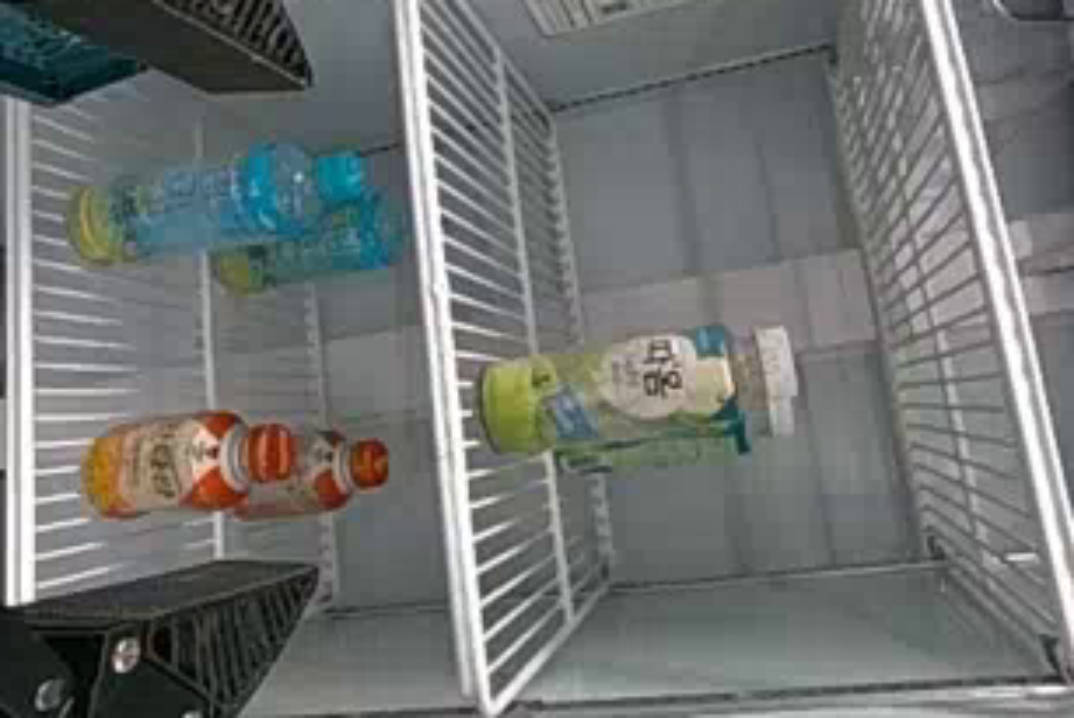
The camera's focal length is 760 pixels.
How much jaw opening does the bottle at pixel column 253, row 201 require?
About 5.1 centimetres, judging by the image.
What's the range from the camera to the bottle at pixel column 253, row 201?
Its depth is about 48.5 centimetres.
